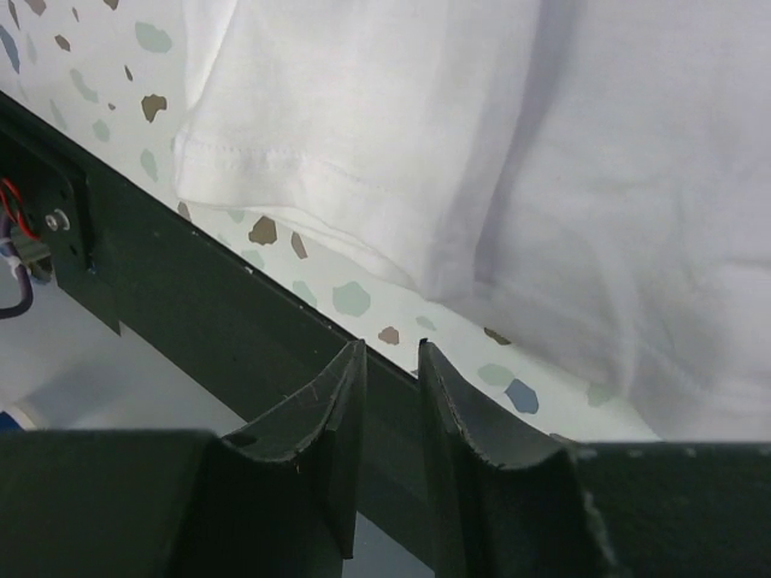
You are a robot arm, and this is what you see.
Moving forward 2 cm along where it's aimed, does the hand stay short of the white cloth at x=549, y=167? Yes
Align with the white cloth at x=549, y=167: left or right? Right
